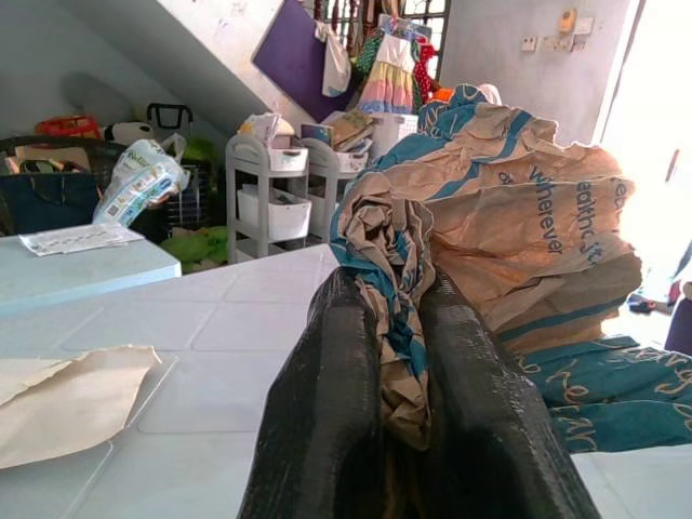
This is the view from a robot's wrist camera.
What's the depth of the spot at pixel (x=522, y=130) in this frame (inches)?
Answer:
4.8 inches.
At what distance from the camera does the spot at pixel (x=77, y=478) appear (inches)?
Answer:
9.9 inches.
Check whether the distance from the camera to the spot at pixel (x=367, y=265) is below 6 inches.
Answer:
Yes.
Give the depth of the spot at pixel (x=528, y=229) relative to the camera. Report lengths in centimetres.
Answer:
10.7 centimetres.
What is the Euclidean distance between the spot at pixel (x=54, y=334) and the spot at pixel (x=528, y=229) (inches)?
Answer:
17.0 inches.
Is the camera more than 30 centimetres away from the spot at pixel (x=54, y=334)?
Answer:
Yes.
